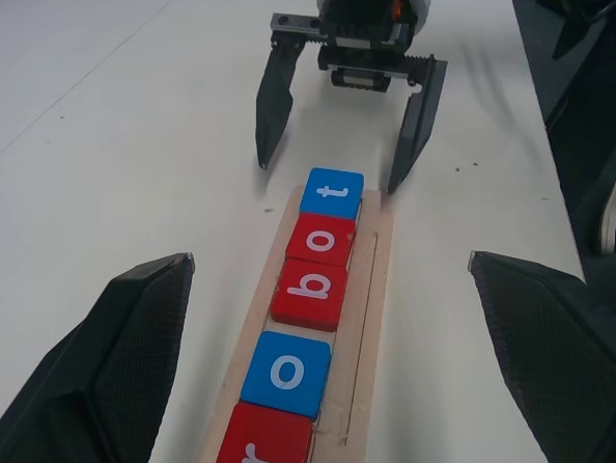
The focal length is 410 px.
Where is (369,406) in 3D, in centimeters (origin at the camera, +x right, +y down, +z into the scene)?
(2.4, 6.7, 15.7)

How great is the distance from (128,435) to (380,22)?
207 millimetres

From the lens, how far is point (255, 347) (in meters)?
0.16

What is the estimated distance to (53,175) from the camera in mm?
268

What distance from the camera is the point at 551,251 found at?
206 millimetres

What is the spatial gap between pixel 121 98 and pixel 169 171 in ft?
0.40

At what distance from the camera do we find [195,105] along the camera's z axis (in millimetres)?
312

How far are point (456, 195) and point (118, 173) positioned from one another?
211 millimetres

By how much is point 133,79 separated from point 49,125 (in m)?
0.08

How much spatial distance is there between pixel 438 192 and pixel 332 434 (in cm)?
14.4

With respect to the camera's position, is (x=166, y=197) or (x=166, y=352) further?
(x=166, y=197)

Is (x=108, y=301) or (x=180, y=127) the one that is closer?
(x=108, y=301)

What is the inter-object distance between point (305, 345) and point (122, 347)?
0.10 m

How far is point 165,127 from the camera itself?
0.968 ft

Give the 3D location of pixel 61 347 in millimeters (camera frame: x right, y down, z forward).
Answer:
(-39, 18, 63)

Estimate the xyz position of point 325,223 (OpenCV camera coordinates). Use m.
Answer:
(0.009, -0.004, 0.204)

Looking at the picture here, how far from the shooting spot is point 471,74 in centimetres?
31.9

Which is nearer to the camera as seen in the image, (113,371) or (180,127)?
(113,371)

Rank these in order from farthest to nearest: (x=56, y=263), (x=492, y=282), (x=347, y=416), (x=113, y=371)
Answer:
(x=56, y=263) > (x=347, y=416) > (x=492, y=282) > (x=113, y=371)

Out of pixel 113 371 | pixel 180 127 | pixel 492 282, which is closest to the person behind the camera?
pixel 113 371

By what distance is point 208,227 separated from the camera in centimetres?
22.4

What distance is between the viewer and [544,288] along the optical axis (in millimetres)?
75

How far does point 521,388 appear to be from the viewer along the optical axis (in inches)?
3.29
